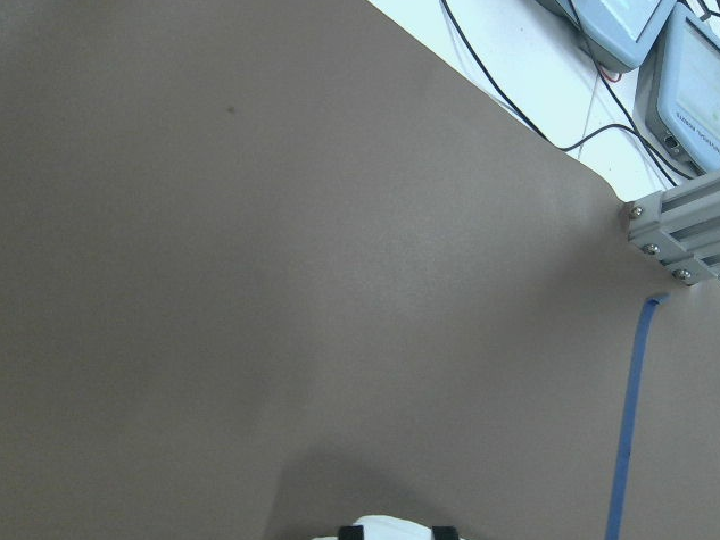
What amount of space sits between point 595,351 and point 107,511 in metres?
0.26

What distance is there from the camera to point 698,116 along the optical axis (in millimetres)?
611

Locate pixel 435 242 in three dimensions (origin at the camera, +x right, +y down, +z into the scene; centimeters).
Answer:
(4.0, -1.4, 28.0)

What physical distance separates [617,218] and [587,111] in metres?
0.26

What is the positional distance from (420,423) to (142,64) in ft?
0.67

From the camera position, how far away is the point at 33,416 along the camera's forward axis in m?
0.18

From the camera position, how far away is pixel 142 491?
0.19m

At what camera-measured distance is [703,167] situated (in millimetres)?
591

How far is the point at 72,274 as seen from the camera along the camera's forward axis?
196 mm

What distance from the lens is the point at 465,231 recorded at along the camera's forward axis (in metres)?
0.29

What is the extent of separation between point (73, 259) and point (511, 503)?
22.3cm

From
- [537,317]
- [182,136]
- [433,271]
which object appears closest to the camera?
[182,136]

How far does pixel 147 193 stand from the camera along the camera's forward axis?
21.7cm

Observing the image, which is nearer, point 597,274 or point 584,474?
point 584,474

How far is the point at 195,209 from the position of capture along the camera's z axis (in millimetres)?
225

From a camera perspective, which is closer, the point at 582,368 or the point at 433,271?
the point at 433,271

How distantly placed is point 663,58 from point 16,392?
715 mm

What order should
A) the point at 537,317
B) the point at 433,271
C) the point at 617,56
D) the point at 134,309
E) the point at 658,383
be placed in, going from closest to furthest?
the point at 134,309 < the point at 433,271 < the point at 537,317 < the point at 658,383 < the point at 617,56

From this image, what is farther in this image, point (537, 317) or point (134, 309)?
point (537, 317)

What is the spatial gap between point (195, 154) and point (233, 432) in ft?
0.39

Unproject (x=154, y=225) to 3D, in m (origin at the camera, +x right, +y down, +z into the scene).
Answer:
(-0.083, -0.018, 0.215)

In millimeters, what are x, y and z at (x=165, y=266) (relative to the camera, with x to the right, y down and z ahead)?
(-78, -1, 213)

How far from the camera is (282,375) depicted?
0.726ft
